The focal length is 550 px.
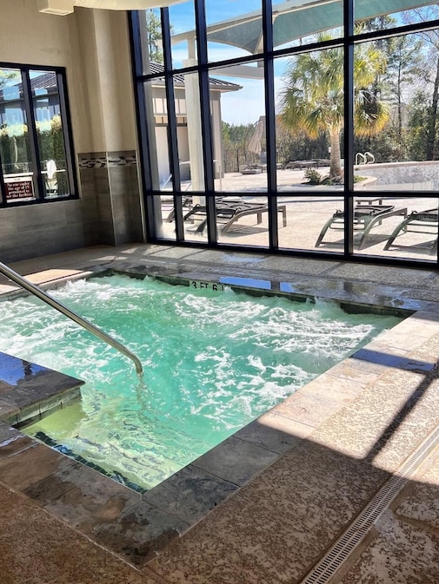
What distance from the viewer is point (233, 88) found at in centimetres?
683

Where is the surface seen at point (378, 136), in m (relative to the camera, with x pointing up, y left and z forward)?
(1.67, -1.70, 5.82)

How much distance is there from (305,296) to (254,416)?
1.83 meters

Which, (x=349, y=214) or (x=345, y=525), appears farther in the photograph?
(x=349, y=214)

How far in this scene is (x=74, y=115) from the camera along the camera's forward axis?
7.84 m

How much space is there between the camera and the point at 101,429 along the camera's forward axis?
3226mm

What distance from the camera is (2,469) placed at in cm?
245

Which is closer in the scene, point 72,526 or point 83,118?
point 72,526

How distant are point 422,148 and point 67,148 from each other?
16.3ft

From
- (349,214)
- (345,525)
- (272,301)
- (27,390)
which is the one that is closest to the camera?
(345,525)

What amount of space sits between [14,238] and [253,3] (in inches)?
168

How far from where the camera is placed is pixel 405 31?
5368 millimetres

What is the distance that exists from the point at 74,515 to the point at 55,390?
126 cm

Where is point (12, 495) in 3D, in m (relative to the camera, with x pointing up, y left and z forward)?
(-0.83, 0.85, 2.26)

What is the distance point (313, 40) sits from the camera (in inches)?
236

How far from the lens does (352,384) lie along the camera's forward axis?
10.2ft

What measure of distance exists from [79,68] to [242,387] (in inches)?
237

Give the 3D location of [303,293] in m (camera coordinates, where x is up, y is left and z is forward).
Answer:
(-0.01, -0.77, 5.02)

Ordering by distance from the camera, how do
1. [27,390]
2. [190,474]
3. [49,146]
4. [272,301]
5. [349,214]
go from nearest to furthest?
[190,474] → [27,390] → [272,301] → [349,214] → [49,146]

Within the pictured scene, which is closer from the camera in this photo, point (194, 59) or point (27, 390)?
point (27, 390)

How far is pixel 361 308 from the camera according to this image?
15.1ft

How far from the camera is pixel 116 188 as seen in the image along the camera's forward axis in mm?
8021

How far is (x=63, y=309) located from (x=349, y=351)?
2050 mm
